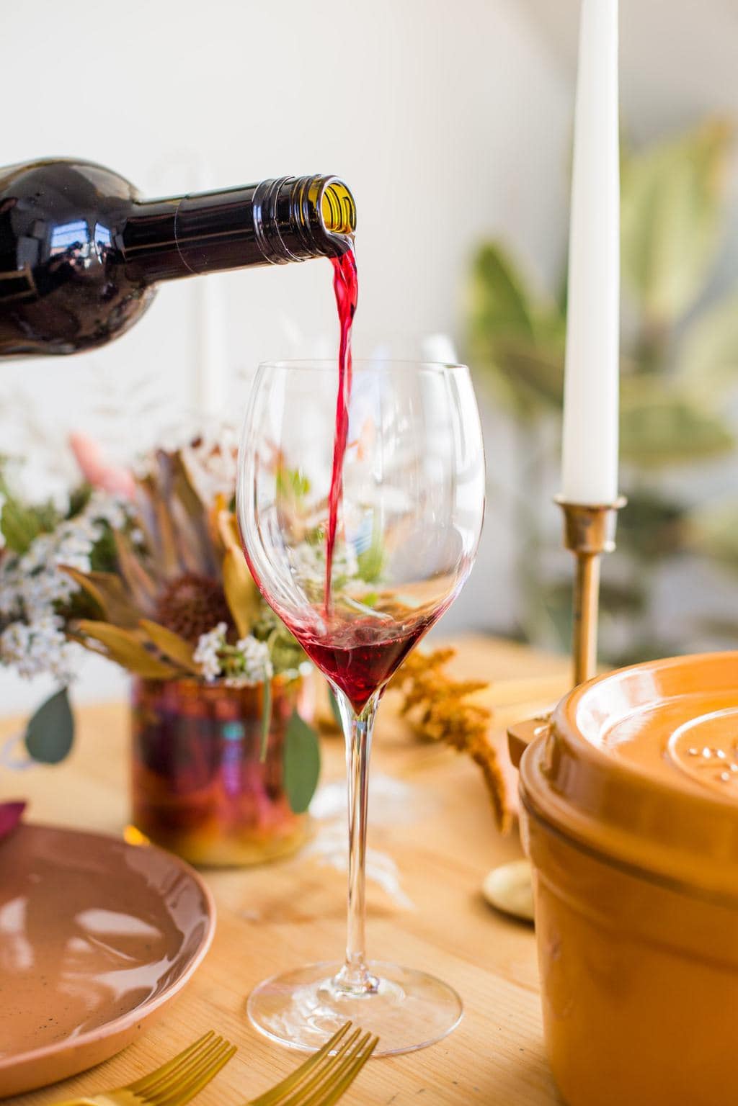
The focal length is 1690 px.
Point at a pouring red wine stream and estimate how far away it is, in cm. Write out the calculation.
Pixel: (342, 402)
Edges: (326, 615), (349, 250)
Apparent size = √((349 − 326)² + (615 − 250)²) = 366 px
Physical size ≈ 12.7 cm
Depth = focal length × physical size / apparent size = 1690 × 12.7 / 366 = 58.6 cm
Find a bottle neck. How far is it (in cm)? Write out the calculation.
Pixel: (239, 228)
Edges: (122, 245), (354, 210)
Apparent size = √((354 − 122)² + (245 − 210)²) = 235 px
Physical size ≈ 8.0 cm
Depth = focal length × physical size / apparent size = 1690 × 8.0 / 235 = 57.5 cm
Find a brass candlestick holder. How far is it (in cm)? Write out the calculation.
Pixel: (587, 612)
Edges: (504, 910), (599, 505)
Apparent size = √((599 − 504)² + (910 − 505)²) = 416 px
Physical size ≈ 16.5 cm
Depth = focal length × physical size / apparent size = 1690 × 16.5 / 416 = 67.0 cm
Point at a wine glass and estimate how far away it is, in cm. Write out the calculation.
Pixel: (359, 614)
Edges: (364, 365), (380, 1050)
Apparent size = √((380 − 364)² + (1050 − 365)²) = 685 px
Physical size ≈ 23.2 cm
Depth = focal length × physical size / apparent size = 1690 × 23.2 / 685 = 57.2 cm
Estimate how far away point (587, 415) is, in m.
0.66
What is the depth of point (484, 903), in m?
0.67
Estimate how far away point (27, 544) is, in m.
0.74
